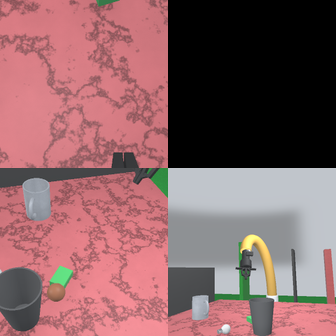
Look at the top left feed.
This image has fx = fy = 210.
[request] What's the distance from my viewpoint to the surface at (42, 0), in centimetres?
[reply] Estimated at 33.3 cm.
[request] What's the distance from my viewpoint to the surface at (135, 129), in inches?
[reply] 11.1 in from the camera.
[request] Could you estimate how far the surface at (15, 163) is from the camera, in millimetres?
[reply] Close to 275 mm.
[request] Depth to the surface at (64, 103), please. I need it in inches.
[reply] Roughly 11.5 in.
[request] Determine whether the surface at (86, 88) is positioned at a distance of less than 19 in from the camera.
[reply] yes
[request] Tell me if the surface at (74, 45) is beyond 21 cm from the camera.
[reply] yes
